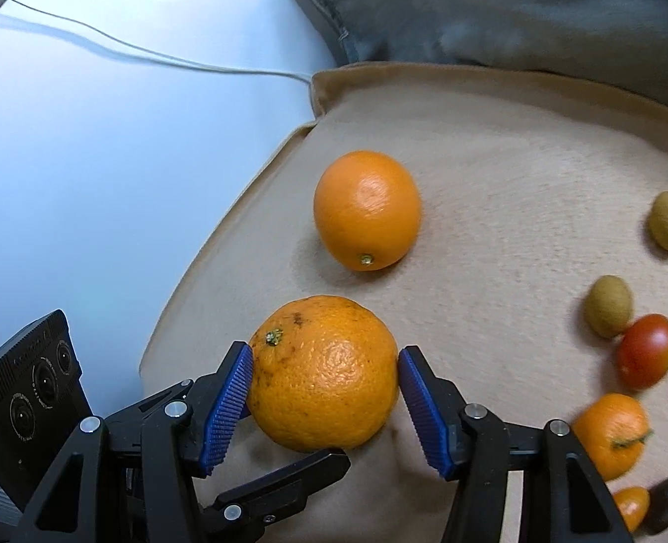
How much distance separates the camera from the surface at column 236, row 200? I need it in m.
About 0.311 m.
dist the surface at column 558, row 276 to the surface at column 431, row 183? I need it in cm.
About 10.7 cm.
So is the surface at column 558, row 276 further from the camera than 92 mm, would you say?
Yep.
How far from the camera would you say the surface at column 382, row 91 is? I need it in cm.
About 26.8 cm.
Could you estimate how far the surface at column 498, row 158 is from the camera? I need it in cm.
About 17.3 cm.
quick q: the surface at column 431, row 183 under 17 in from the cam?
Yep.
